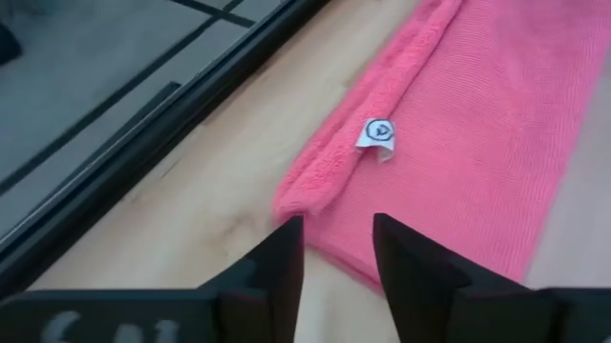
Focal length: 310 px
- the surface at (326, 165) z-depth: 19.0cm
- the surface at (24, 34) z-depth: 201.8cm
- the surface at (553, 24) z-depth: 24.9cm
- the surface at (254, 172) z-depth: 20.4cm
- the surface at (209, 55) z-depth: 168.2cm
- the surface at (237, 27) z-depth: 179.3cm
